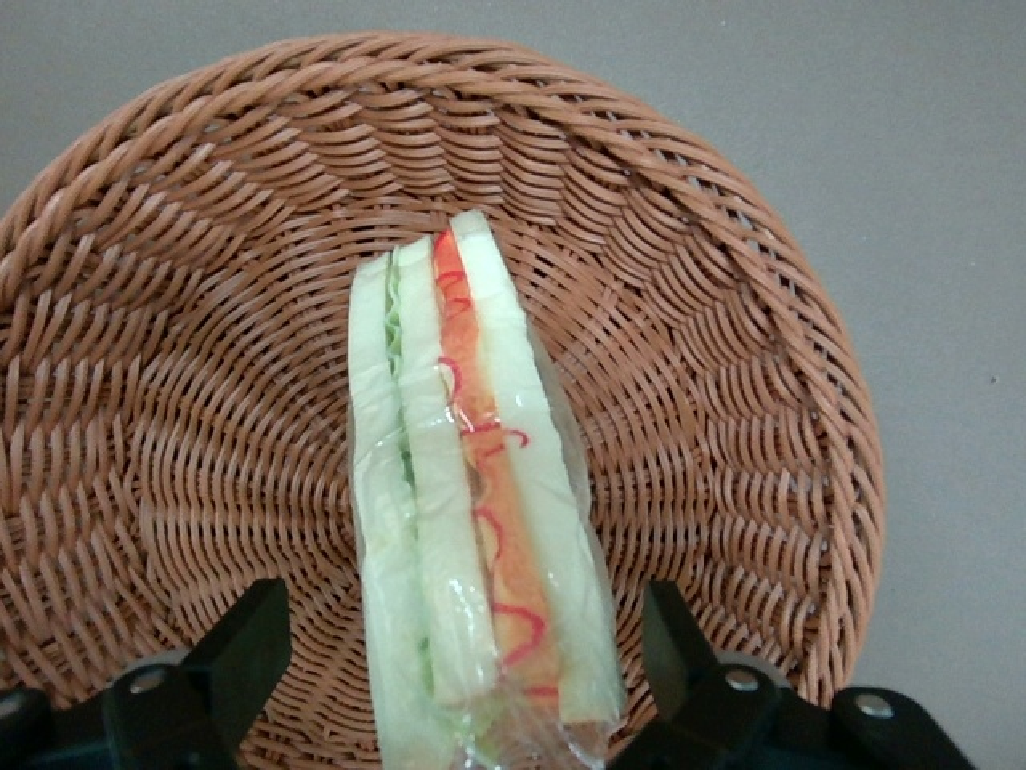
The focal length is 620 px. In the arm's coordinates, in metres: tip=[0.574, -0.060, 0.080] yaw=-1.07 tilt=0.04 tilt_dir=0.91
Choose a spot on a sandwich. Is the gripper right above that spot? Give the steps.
Sandwich: pixel (473, 530)
Going straight down, the gripper lands at: (471, 592)
Offset right in the picture ≈ 0.004 m
Offset up in the picture ≈ 0.028 m
Picture right, in the arm's axes = (cos(yaw), sin(yaw)) = (cos(-1.07), sin(-1.07)) = (0.480, -0.877)
Picture up, in the arm's axes = (-sin(yaw), cos(yaw)) = (0.877, 0.480)
Move = offset right × picture right + offset up × picture up = 0.004 × (0.480, -0.877) + 0.028 × (0.877, 0.480) = (0.026, 0.010) m
Target = tip + move = (0.574, -0.060) + (0.026, 0.010) = (0.600, -0.050) m
Length of the move = √(0.026² + 0.010²) = 0.028 m
Lined up (within 0.02 m)? 0.028 ≥ 0.02, so no
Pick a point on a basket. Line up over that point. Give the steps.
Basket: pixel (194, 368)
Going straight down, the gripper lands at: (471, 592)
Offset right in the picture ≈ -0.104 m
Offset up in the picture ≈ 0.055 m
Picture right, in the arm's axes = (cos(yaw), sin(yaw)) = (cos(-1.07), sin(-1.07)) = (0.480, -0.877)
Picture up, in the arm's axes = (-sin(yaw), cos(yaw)) = (0.877, 0.480)
Move = offset right × picture right + offset up × picture up = -0.104 × (0.480, -0.877) + 0.055 × (0.877, 0.480) = (-0.002, 0.118) m
Target = tip + move = (0.574, -0.060) + (-0.002, 0.118) = (0.572, 0.058) m
Length of the move = √((-0.002)² + 0.118²) = 0.118 m
Already lined up (within 0.02 m)? 0.118 ≥ 0.02, so no
